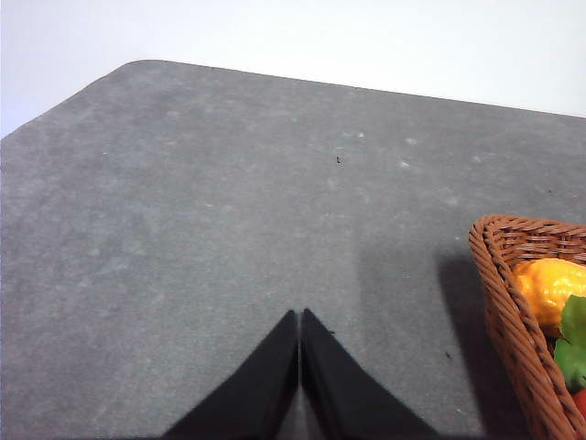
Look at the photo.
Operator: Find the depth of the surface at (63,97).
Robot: 76.6 cm.
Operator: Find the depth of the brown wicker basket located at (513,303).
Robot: 21.7 cm.
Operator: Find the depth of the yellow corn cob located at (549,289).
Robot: 24.5 cm.
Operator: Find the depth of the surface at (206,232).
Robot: 34.4 cm.
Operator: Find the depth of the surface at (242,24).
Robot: 68.1 cm.
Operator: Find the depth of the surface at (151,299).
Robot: 27.8 cm.
